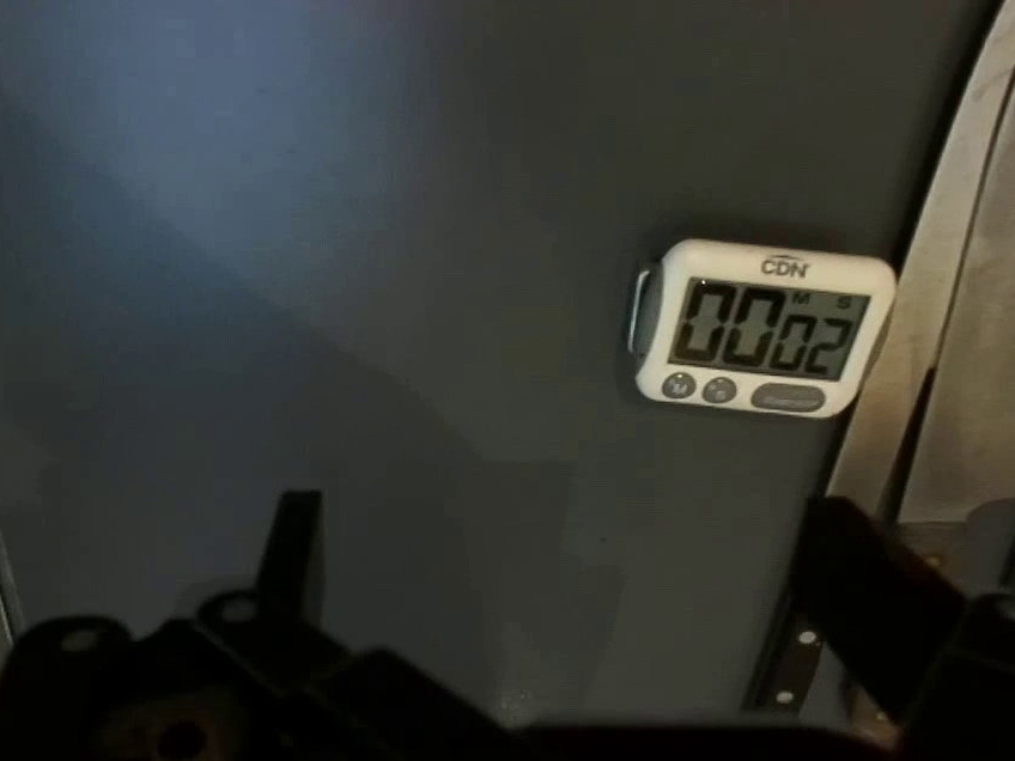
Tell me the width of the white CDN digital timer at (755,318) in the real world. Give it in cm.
The white CDN digital timer at (755,318): about 8 cm.

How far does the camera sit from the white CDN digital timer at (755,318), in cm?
Depth: 31 cm.

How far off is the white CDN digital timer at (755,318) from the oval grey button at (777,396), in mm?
Around 33 mm.

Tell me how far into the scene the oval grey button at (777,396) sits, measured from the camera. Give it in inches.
The depth is 13 in.

